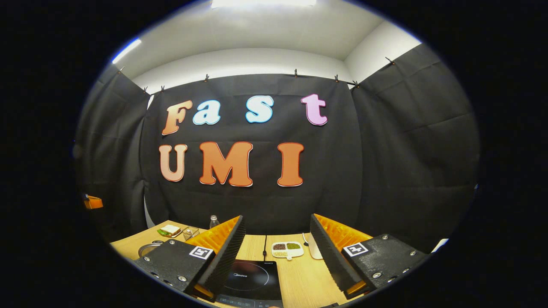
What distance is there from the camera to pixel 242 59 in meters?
1.11

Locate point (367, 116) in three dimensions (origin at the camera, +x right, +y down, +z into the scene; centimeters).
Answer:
(76.4, -37.6, 90.2)

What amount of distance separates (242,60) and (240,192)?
146.8 cm

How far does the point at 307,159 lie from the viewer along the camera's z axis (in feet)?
2.92

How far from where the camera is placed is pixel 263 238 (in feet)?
2.24

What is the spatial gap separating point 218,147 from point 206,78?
80.6 cm

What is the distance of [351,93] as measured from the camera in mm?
1042

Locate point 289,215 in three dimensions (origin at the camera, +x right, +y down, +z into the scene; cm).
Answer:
(9.9, 43.8, 83.4)

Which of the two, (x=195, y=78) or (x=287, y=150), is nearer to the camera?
(x=287, y=150)

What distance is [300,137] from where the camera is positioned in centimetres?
90.6

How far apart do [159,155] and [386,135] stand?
177.8 centimetres

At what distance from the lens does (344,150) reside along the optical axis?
90.8cm

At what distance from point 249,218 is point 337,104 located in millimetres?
1176

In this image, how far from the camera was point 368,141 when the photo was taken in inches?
34.79

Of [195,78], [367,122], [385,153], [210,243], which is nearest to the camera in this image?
[210,243]

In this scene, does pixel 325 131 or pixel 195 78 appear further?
pixel 195 78

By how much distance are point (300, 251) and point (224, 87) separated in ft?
4.45

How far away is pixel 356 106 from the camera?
0.99m

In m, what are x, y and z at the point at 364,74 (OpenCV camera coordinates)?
(1.047, -1.090, 1.046)

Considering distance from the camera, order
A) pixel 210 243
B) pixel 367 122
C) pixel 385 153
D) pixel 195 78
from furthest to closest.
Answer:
pixel 195 78 > pixel 367 122 > pixel 385 153 > pixel 210 243

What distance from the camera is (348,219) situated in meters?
0.83

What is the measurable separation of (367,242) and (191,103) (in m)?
1.28

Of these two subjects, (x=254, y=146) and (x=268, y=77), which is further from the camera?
(x=268, y=77)
